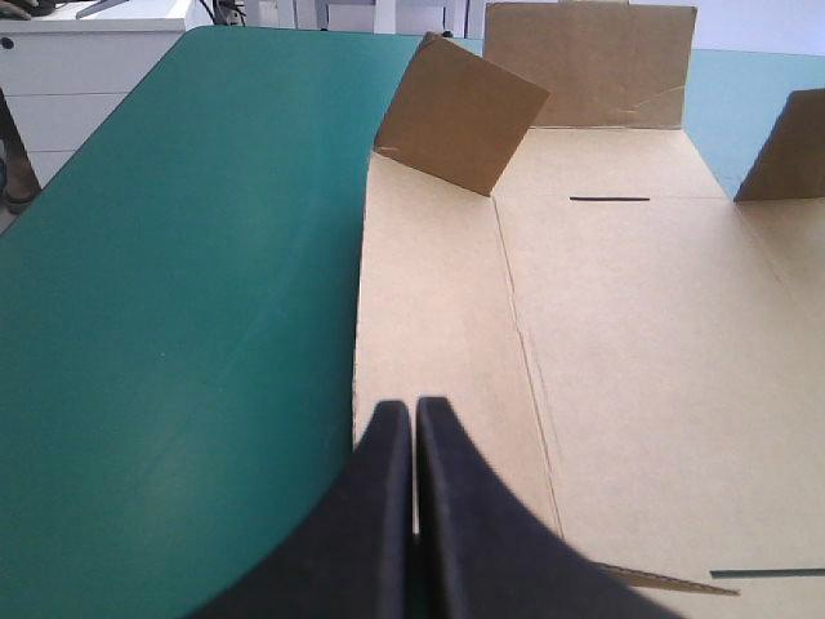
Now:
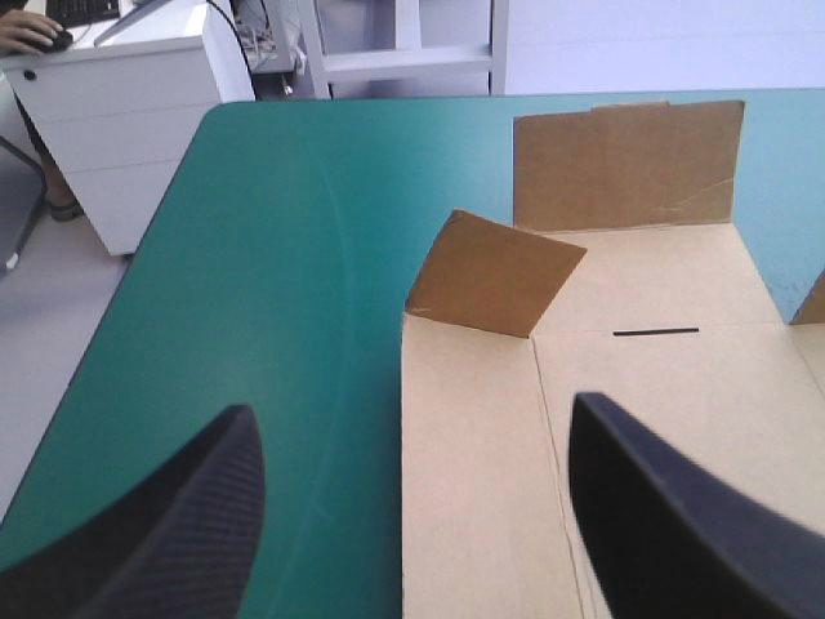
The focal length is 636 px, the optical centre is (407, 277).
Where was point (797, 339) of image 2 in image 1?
[738, 211]
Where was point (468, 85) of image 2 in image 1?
hidden
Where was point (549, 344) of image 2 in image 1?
[509, 202]
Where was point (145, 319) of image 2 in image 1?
[109, 165]
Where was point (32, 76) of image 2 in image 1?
[9, 44]
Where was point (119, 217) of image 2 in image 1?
hidden
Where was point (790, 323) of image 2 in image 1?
[734, 199]
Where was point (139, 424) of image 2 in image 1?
[96, 239]
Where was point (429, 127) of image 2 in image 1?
[404, 52]
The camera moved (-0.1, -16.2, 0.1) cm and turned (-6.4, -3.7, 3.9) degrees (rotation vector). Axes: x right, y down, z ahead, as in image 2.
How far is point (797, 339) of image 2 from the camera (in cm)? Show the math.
In image 1: (738, 211)
Lens distortion: small
With the camera's turn undone = (738, 211) rotated by (6.4, 3.7, -3.9) degrees = (792, 109)
Disparity in y = 109 − 339 = -230 px
Pixels from centre = 109 − 277 = -168 px
Depth = (focal length × move down − pixels from centre × move ahead) / disparity = (636 × (-16.2) − (-168) × 0.1) / (-230) = (-10303.2 − (-16.8)) / (-230) = -10286.4 / (-230) = 44.7 cm
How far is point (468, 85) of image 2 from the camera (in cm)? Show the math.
In image 1: hidden, so can't triangulate
Depth ≈ 177.3 cm
